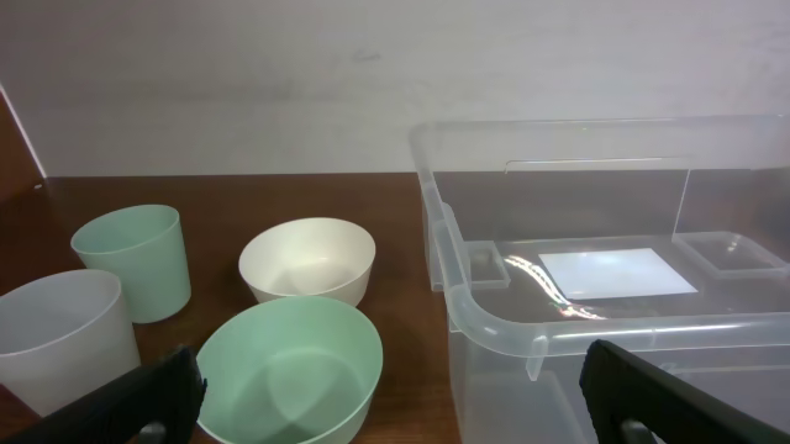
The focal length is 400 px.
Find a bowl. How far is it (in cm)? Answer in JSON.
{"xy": [309, 258], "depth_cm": 40.4}
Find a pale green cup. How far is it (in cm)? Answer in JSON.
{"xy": [289, 361], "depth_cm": 30.4}
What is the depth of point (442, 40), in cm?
54.0
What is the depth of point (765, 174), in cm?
39.7
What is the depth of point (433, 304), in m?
0.366
